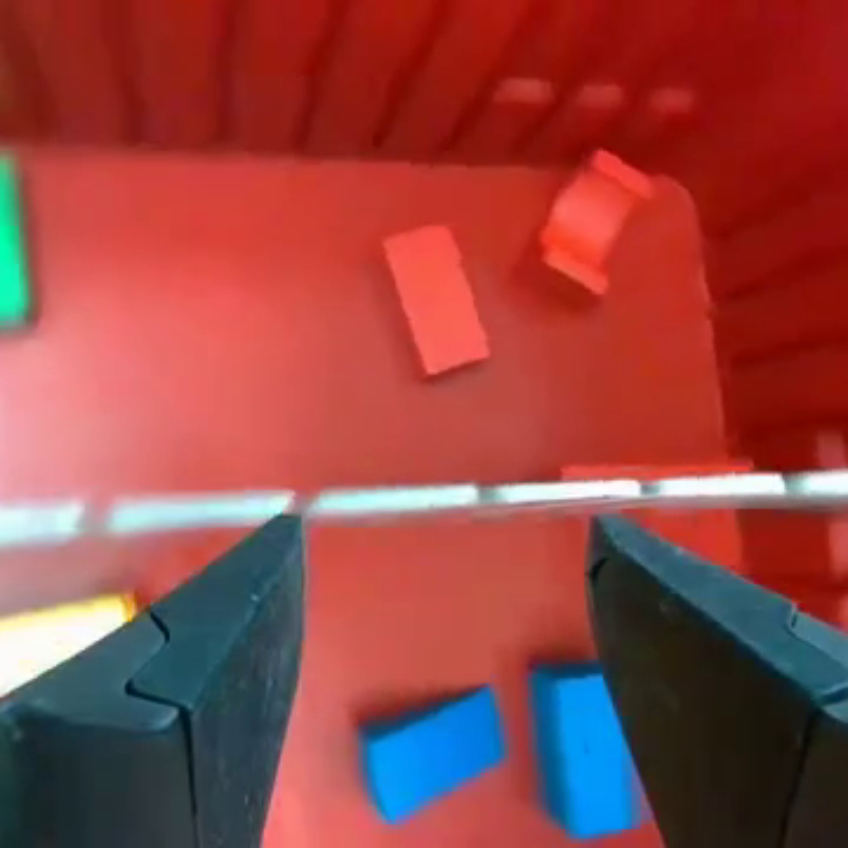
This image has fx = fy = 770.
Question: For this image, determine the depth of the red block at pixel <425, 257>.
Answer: Its depth is about 322mm.

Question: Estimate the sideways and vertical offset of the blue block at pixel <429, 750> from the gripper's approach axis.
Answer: Shift 5mm right and 168mm down.

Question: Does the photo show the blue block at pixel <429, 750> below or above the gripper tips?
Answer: In the photo, the blue block at pixel <429, 750> is below the gripper tips.

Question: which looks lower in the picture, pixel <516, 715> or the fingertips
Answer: Pixel <516, 715> is lower in the picture.

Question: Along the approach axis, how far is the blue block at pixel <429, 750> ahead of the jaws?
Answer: Still 136mm.

